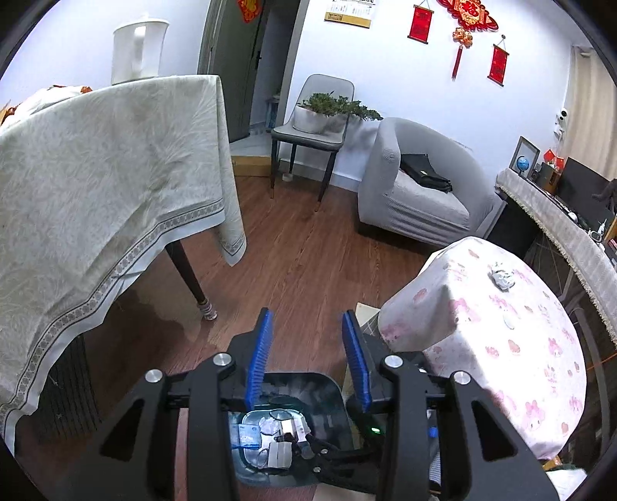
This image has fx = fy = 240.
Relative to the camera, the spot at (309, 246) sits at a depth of 4 feet.
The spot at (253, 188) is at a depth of 5 feet.
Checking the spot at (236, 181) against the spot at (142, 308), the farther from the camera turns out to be the spot at (236, 181).
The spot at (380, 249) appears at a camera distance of 4 feet.
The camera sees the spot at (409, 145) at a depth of 4 feet.
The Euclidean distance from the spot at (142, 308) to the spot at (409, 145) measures 6 feet.
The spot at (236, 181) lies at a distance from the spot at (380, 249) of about 4 feet.
